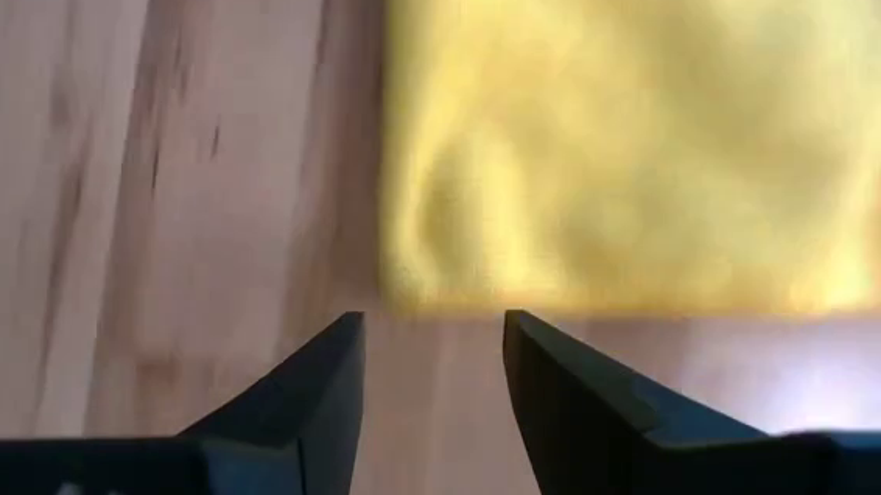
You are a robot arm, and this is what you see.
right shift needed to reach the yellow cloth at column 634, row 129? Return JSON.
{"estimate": true}
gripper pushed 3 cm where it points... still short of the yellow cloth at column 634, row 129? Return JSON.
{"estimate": true}
